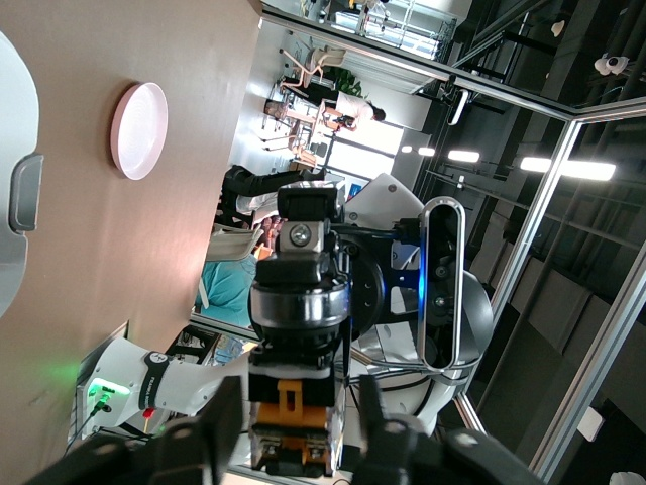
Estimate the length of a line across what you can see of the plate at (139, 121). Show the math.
Physical span: about 17.7 cm
Opposite edges: (139, 84), (139, 179)
Span in pixels = 179 - 84 = 95 px
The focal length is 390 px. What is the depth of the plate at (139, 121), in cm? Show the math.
Distance = focal length * physical span / span in pixels = 390 * 17.7 / 95 = 72.7 cm
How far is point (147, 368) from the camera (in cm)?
84.3
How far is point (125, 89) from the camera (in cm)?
65.3
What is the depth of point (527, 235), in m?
1.426
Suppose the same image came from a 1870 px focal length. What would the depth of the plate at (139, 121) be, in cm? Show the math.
Distance = focal length * physical span / span in pixels = 1870 * 17.7 / 95 = 348.4 cm
